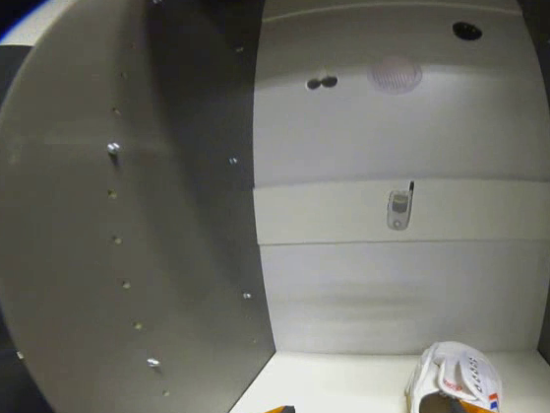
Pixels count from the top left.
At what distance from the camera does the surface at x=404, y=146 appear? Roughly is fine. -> The depth of the surface at x=404, y=146 is 32 centimetres.
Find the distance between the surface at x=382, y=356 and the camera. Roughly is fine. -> Relative to the camera, the surface at x=382, y=356 sits at a depth of 33 centimetres.
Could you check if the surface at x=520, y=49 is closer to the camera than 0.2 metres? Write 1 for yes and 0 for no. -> 0
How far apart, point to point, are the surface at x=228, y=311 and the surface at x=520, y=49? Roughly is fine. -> Between the surface at x=228, y=311 and the surface at x=520, y=49, the distance is 48 centimetres.
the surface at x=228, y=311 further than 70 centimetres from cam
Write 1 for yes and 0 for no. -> 0
